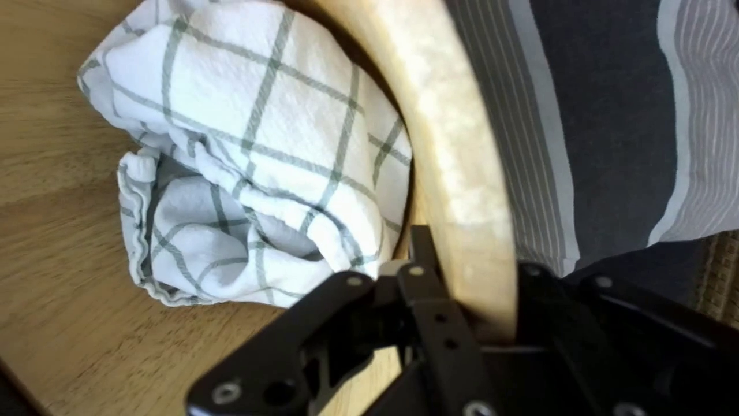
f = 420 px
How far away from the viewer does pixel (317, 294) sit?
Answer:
115 mm
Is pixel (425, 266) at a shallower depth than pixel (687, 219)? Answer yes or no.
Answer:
yes
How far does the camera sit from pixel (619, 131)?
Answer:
258 mm
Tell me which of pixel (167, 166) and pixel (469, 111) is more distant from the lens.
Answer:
pixel (167, 166)
